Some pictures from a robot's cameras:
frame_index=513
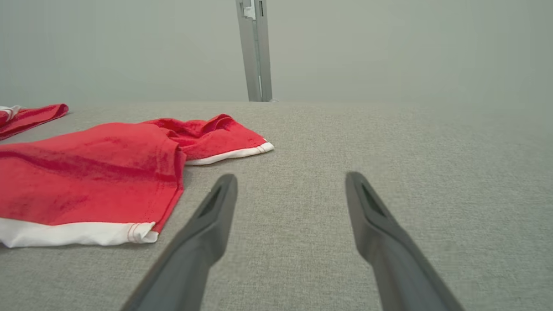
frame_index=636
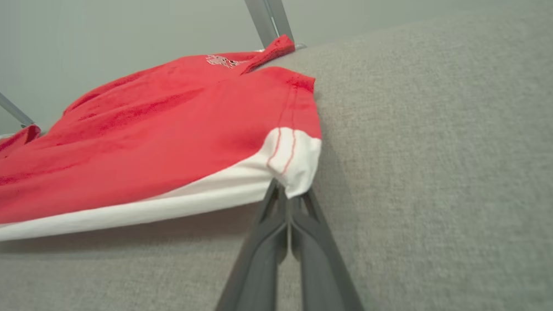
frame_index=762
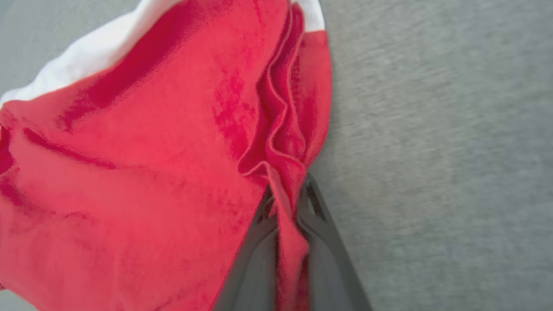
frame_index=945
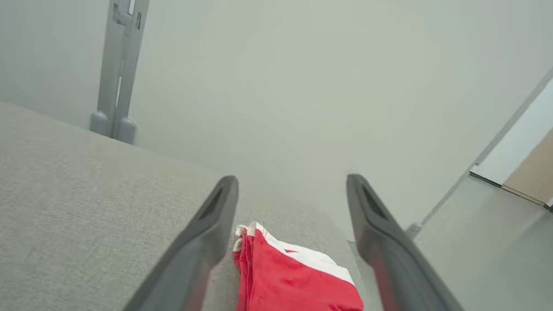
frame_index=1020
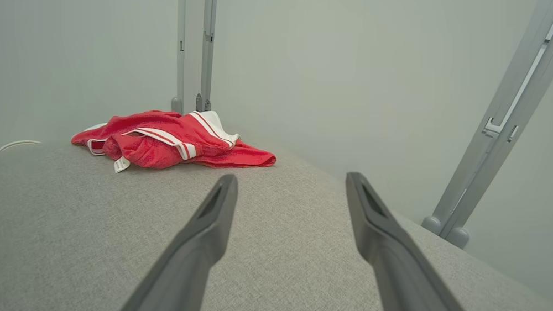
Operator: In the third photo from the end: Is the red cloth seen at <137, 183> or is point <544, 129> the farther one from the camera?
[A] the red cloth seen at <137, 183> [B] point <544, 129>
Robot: A
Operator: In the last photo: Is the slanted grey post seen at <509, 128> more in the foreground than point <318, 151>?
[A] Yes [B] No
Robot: A
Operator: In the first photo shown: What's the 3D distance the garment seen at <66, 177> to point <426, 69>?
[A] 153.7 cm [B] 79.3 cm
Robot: B
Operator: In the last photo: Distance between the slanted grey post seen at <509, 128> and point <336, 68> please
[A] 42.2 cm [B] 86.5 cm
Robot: A
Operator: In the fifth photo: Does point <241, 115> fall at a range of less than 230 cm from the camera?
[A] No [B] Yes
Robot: B
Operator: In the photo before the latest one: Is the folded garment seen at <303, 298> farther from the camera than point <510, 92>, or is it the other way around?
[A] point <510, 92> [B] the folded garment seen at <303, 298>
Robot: A
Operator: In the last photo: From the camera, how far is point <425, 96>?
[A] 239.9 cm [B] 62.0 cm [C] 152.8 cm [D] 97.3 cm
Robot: B
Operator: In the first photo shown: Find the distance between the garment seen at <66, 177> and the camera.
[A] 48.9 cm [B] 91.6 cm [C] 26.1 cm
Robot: C
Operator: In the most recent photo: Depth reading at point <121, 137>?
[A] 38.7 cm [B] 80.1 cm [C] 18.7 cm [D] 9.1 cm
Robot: A
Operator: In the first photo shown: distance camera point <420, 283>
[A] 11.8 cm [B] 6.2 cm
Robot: B
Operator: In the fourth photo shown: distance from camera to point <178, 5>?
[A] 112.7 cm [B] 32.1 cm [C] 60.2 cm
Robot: C
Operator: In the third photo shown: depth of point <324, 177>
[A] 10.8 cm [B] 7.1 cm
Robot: A
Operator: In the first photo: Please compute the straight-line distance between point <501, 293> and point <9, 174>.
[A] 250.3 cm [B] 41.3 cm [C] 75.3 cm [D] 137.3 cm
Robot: B
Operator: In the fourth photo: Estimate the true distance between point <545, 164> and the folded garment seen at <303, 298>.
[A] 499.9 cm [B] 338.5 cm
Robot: B
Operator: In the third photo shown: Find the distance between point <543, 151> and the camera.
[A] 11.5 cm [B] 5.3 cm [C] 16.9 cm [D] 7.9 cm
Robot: D
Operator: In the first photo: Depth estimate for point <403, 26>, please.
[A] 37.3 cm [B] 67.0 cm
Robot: B
